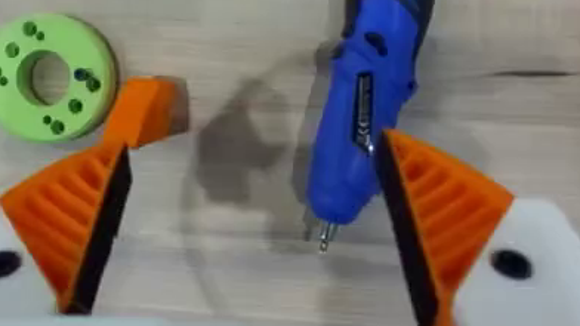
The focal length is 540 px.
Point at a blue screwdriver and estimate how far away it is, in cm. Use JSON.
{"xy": [389, 0], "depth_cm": 32.8}
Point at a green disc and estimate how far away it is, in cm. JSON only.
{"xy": [42, 34], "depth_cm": 37.0}
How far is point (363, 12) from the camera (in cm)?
33.3
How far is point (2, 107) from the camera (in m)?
0.37
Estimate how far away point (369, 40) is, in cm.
33.2
